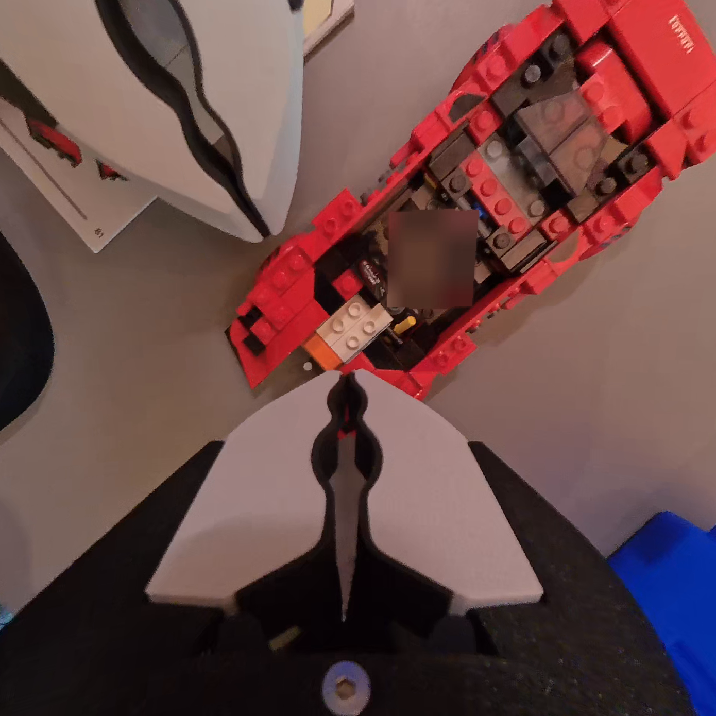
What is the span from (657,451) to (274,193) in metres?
0.18

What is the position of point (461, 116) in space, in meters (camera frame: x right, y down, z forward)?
(0.030, -0.070, 0.132)

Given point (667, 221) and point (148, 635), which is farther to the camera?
point (667, 221)

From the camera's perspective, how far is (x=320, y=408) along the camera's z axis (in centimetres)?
10.5

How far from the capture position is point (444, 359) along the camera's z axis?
14.6cm

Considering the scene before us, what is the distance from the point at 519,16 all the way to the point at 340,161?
0.07 m

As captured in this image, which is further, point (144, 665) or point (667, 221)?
point (667, 221)

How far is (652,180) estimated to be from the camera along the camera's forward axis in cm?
13.1

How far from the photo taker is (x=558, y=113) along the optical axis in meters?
0.13

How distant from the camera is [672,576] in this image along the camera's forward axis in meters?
0.15

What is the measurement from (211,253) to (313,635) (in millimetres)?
179

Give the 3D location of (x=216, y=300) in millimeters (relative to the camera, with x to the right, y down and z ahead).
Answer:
(-57, -21, 168)

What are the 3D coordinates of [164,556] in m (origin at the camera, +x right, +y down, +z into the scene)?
(-0.033, 0.034, 0.066)

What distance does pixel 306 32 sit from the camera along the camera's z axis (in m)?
0.15

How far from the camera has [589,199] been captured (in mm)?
136

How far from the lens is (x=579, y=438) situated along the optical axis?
0.17 m

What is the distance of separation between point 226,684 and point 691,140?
0.559 feet

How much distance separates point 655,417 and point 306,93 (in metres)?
0.19

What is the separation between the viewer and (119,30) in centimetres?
9.3

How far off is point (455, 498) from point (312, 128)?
14.0 cm
